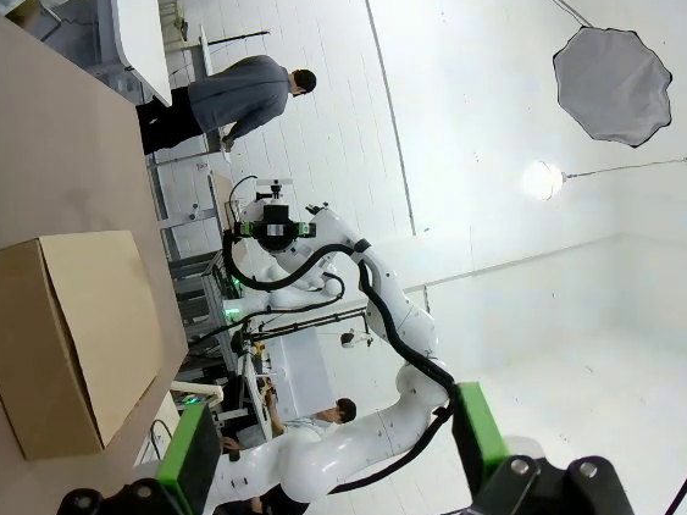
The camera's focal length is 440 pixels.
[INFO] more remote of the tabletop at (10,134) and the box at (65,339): The tabletop.
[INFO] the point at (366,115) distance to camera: 4136 mm.
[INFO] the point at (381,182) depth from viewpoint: 4315 mm.
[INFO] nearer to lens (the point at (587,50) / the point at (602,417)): The point at (587,50).
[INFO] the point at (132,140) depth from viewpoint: 843 mm.
